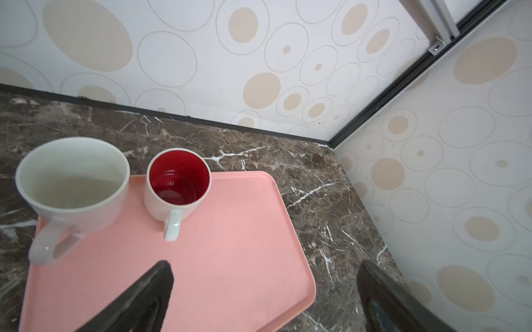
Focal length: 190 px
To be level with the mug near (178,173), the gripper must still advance 208 mm.
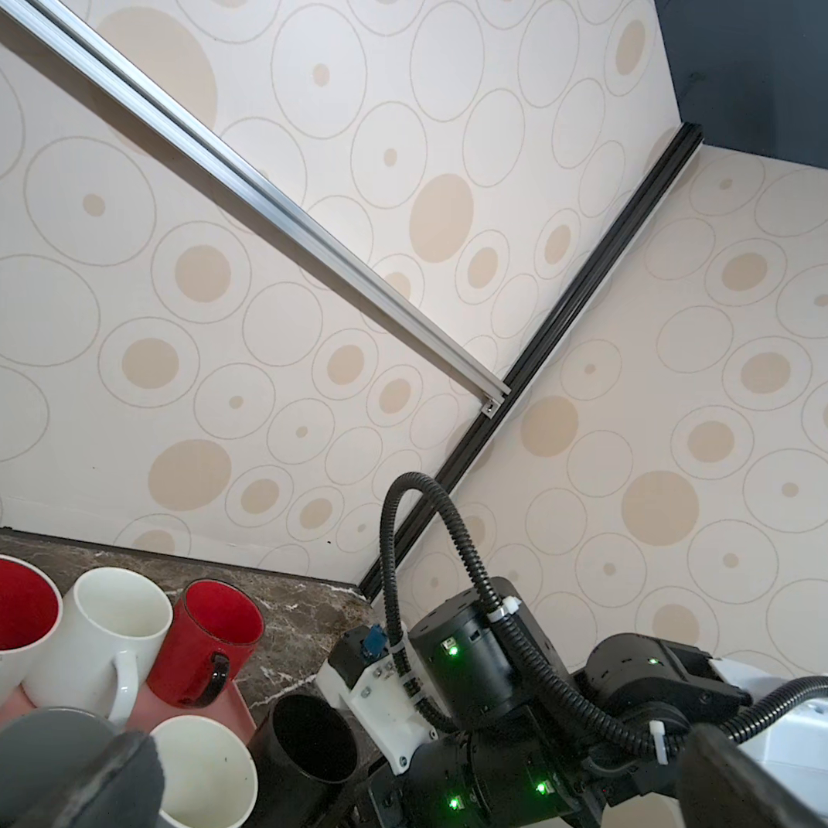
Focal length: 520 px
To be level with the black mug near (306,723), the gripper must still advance 241 mm.
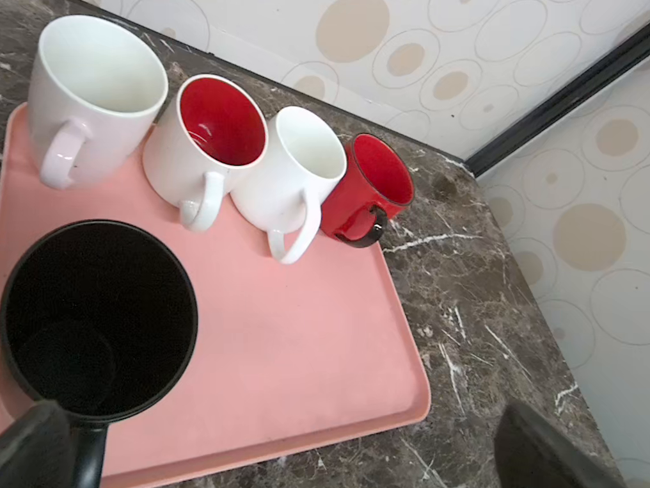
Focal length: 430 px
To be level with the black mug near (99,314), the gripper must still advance 148 mm.
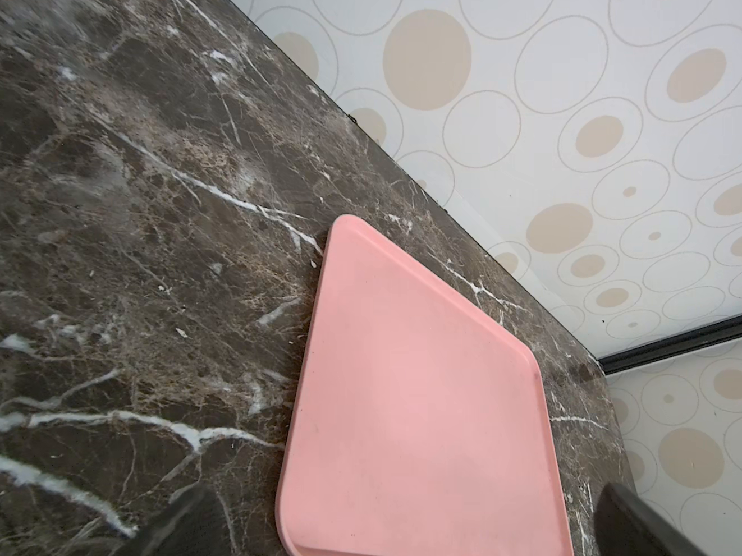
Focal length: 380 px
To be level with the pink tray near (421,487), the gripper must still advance 151 mm.
